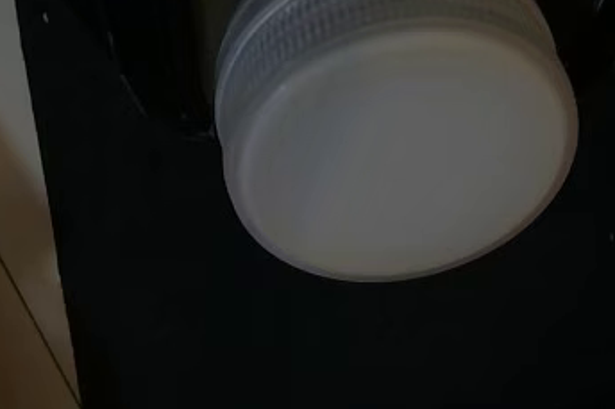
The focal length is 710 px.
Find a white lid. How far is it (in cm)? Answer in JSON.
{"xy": [395, 115], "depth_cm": 6.3}
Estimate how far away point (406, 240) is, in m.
0.07
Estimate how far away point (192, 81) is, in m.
0.08
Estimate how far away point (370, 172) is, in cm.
6.7
